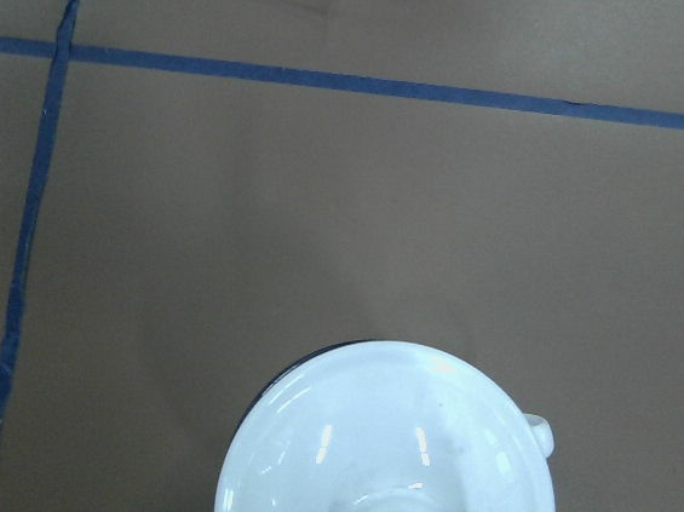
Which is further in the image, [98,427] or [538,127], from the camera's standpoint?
[538,127]

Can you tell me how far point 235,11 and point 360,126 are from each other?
113 mm

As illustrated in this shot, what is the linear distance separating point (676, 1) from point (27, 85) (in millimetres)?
439

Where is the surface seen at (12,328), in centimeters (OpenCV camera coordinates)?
(-19.0, 4.2, 33.1)

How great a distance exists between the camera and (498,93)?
369 millimetres

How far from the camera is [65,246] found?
13.83 inches

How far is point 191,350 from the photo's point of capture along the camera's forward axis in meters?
0.34

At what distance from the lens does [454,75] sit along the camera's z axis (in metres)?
0.37

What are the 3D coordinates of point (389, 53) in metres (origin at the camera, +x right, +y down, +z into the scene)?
(0.031, -0.135, 0.371)

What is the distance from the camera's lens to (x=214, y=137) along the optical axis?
36.1 centimetres

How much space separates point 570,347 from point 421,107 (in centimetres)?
18.1

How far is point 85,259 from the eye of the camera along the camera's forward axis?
35.1cm

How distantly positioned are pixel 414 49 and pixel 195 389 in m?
0.26

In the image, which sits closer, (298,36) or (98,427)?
(98,427)

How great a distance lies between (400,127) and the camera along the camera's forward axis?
0.36 meters

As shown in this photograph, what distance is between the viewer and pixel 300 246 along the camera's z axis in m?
0.35

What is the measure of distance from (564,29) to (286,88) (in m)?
0.20

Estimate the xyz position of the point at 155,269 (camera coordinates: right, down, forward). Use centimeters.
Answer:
(-11.5, 0.8, 35.0)

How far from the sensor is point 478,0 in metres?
0.38

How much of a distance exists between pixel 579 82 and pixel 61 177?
0.34m
